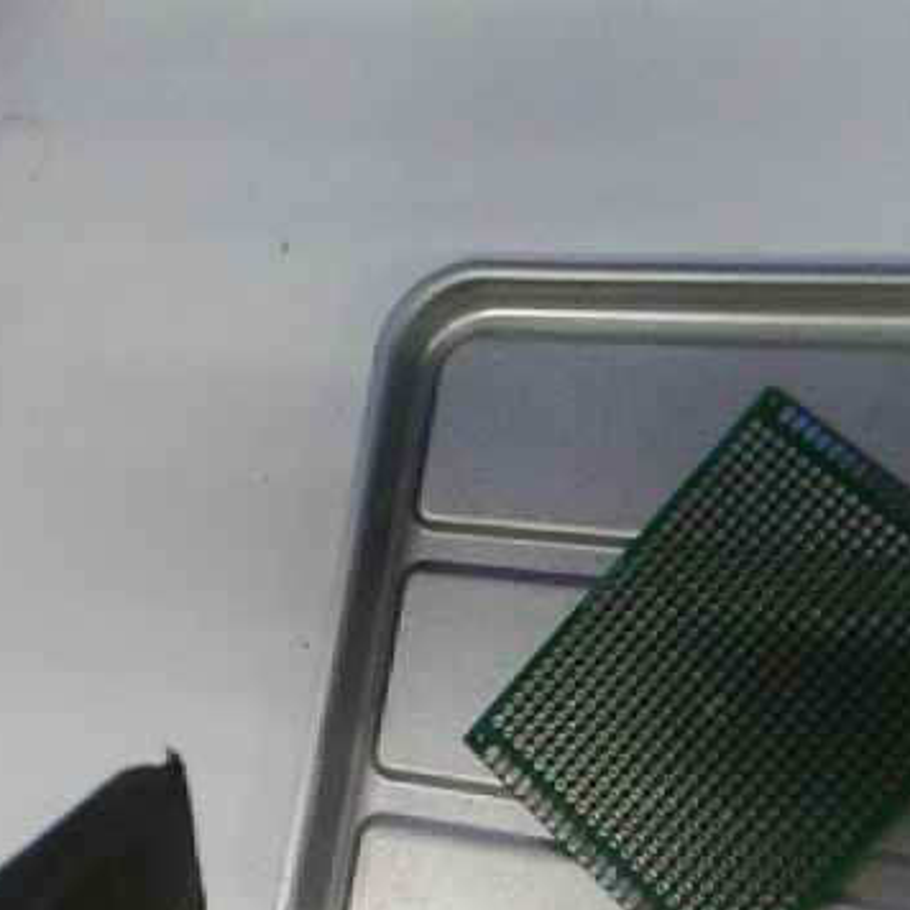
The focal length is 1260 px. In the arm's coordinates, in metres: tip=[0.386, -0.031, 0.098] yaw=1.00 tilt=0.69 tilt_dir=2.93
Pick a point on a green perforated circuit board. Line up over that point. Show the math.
Green perforated circuit board: at (773, 683)
Where the gripper would land: (736, 851)
Gap right in the picture ~ 0.007 m
Gap up in the picture ~ 0.026 m
Picture right, in the arm's axes = (cos(yaw), sin(yaw)) = (cos(1.00), sin(1.00)) = (0.540, 0.841)
Picture up, in the arm's axes = (-sin(yaw), cos(yaw)) = (-0.841, 0.540)
Move = gap right * picture right + gap up * picture up = 0.007 * (0.540, 0.841) + 0.026 * (-0.841, 0.540) = (-0.018, 0.020) m
Target = tip + move = (0.386, -0.031) + (-0.018, 0.020) = (0.368, -0.011) m
Distance to move = sqrt((-0.018)**2 + 0.020**2) = 0.027 m
Lined up before the move (within 0.02 m)? 0.027 >= 0.02, so no
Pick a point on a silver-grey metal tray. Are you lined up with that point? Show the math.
Silver-grey metal tray: at (354, 763)
Where the gripper would land: (736, 851)
Gap right in the picture ~ -0.067 m
Gap up in the picture ~ 0.015 m
Picture right, in the arm's axes = (cos(yaw), sin(yaw)) = (cos(1.00), sin(1.00)) = (0.540, 0.841)
Picture up, in the arm's axes = (-sin(yaw), cos(yaw)) = (-0.841, 0.540)
Move = gap right * picture right + gap up * picture up = -0.067 * (0.540, 0.841) + 0.015 * (-0.841, 0.540) = (-0.049, -0.048) m
Target = tip + move = (0.386, -0.031) + (-0.049, -0.048) = (0.337, -0.079) m
Distance to move = sqrt((-0.049)**2 + (-0.048)**2) = 0.069 m
Lined up (within 0.02 m)? 0.069 >= 0.02, so no
